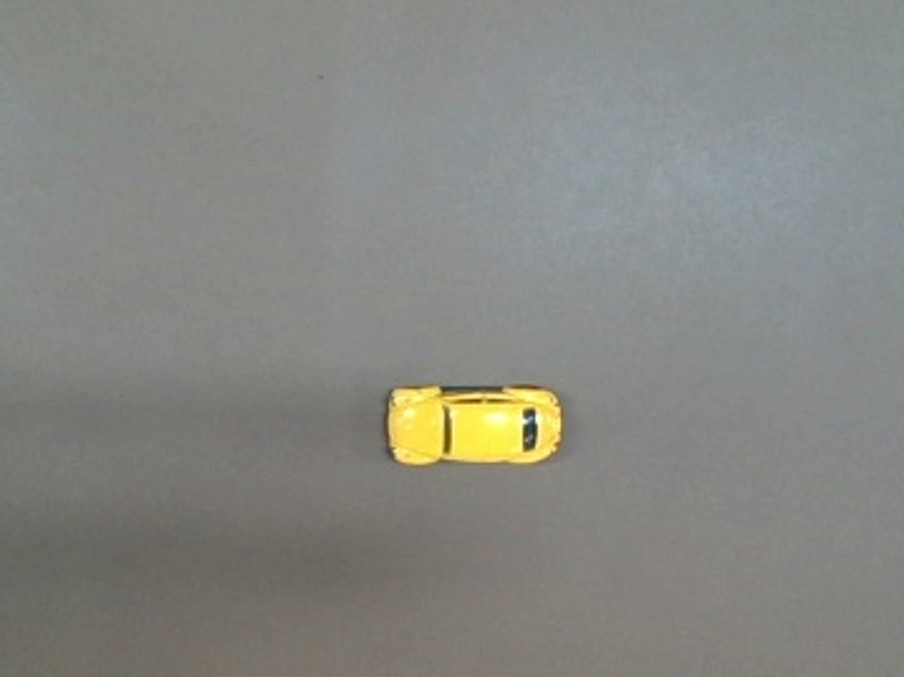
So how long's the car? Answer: approx. 0.105 meters
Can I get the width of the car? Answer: approx. 0.044 meters
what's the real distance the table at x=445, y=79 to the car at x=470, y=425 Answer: approx. 0.207 meters
